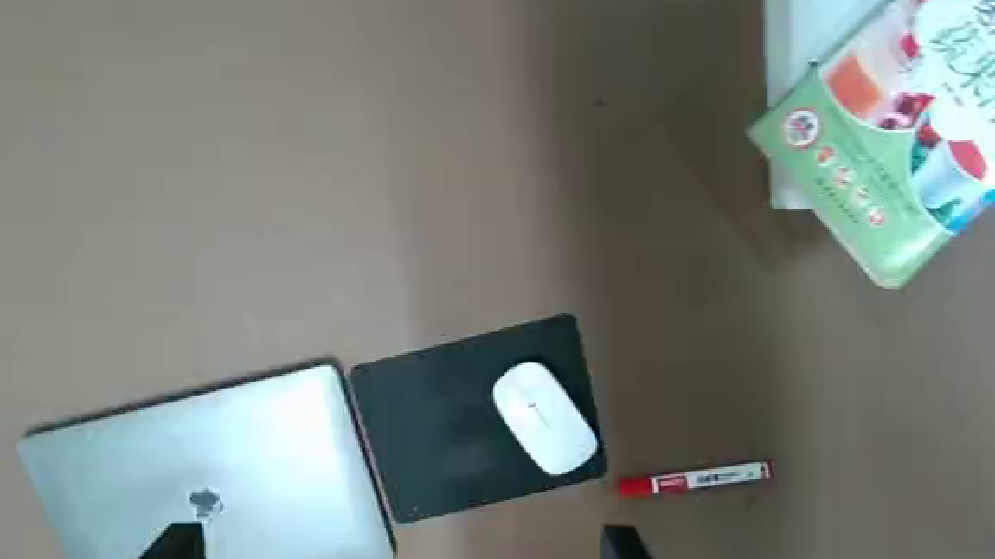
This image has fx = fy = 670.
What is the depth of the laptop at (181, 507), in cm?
64.7
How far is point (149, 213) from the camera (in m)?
0.569
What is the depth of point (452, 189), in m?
0.566
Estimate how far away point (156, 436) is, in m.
0.608
